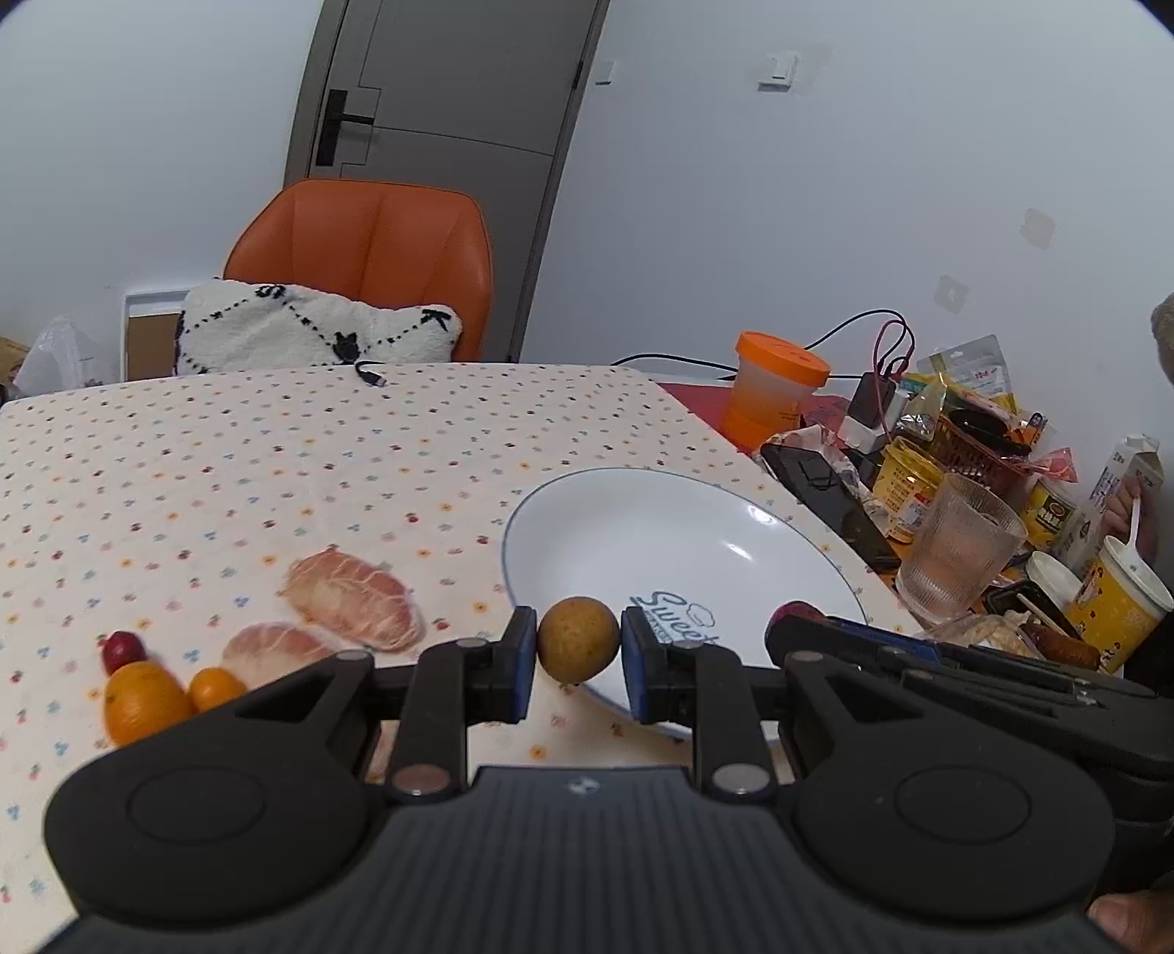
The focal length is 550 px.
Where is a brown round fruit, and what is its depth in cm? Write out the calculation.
Location: (577, 630)
Edges: (578, 596), (578, 682)
Size in the image = 682 - 596 = 86 px
Physical size ~ 2.3 cm
Depth = focal length * physical size / size in the image = 550 * 2.3 / 86 = 14.7 cm
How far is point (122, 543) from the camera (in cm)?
22.8
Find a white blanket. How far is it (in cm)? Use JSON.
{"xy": [234, 326], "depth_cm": 67.5}
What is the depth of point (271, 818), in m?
0.05
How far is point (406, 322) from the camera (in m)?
0.79
